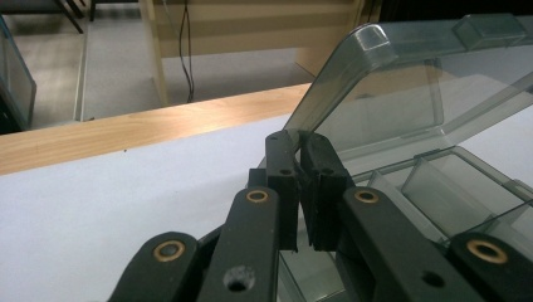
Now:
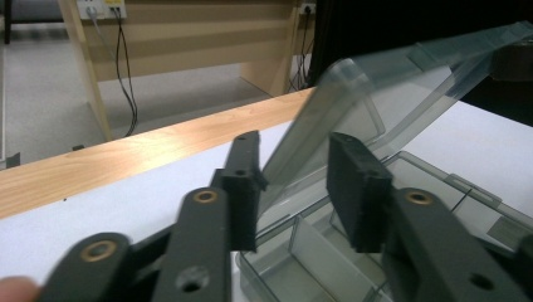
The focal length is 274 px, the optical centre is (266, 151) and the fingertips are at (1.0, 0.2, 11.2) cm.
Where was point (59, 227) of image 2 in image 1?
[119, 172]
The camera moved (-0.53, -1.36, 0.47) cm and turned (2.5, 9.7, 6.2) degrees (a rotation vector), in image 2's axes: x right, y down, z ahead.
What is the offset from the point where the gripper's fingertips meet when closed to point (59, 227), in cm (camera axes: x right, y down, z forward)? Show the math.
Same point in image 1: (119, 172)
Lens distortion: small
With the camera's turn undone = (119, 172) rotated by (-2.5, -9.7, -6.2) degrees = (56, 208)
Disparity in y = 208 - 227 = -19 px
Pixels from centre = 208 - 151 = 57 px
Depth = (focal length * move down - pixels from centre * move ahead) / disparity = (274 * (-1.36) - 57 * 0.47) / (-19) = (-372.64 - 26.79) / (-19) = -399.43 / (-19) = 21.0 cm
Right of the camera: about -16.0 cm
Down from the camera: about 5.9 cm
Offset = (right, down, depth) - fingertips = (-16.0, 5.9, 21.0) - (1.0, 0.2, 11.2) = (-17.0, 5.7, 9.8) cm
Between the fingers? no
